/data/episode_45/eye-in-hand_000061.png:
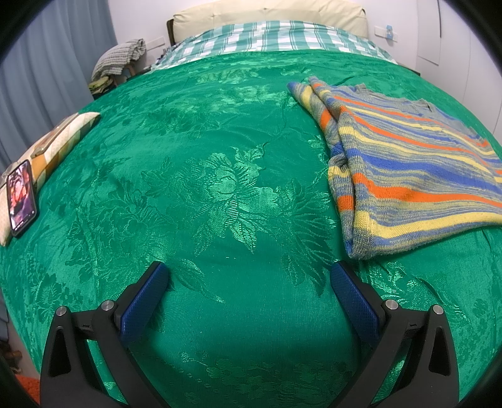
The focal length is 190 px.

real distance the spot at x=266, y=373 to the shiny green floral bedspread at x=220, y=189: 13.9 cm
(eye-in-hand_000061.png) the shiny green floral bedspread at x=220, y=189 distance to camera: 16.0 cm
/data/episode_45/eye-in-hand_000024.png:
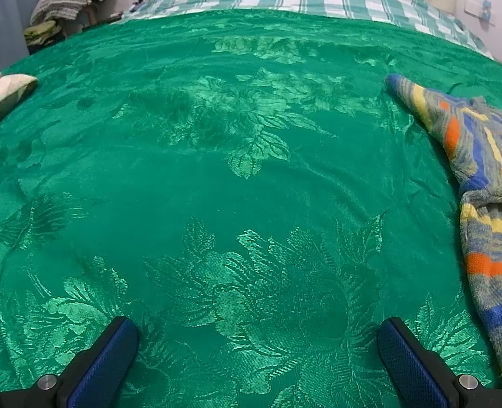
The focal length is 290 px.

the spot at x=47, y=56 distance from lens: 58.7 cm
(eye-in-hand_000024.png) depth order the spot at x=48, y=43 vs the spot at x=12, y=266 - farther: the spot at x=48, y=43
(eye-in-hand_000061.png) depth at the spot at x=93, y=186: 19.1 cm
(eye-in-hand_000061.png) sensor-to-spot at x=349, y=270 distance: 9.7 cm
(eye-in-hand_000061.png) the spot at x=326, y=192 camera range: 14.4 cm
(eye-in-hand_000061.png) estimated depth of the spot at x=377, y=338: 5.3 cm
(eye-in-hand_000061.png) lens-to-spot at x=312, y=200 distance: 14.2 cm
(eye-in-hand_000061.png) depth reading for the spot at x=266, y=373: 7.8 cm
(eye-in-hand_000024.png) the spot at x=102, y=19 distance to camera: 149.8 cm
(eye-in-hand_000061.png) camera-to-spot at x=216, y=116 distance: 24.8 cm
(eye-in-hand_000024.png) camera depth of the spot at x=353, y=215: 14.9 cm
